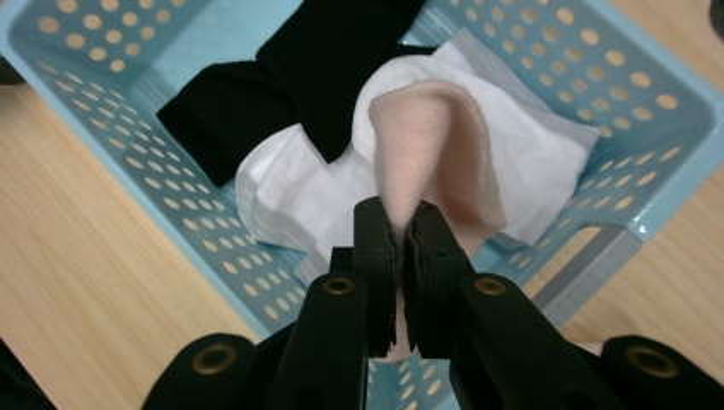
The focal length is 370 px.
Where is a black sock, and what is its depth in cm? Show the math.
Pixel: (291, 72)
Edge pixels: (280, 29), (369, 77)
Apparent size = sqrt((369 - 280)**2 + (77 - 29)**2) = 101 px
Physical size ~ 6.8 cm
Depth = focal length * physical size / apparent size = 370 * 6.8 / 101 = 24.9 cm
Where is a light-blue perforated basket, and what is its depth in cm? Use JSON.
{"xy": [656, 154], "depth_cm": 17.4}
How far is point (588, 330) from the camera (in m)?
0.231
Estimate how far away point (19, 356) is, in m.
0.268
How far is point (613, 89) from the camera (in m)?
0.184
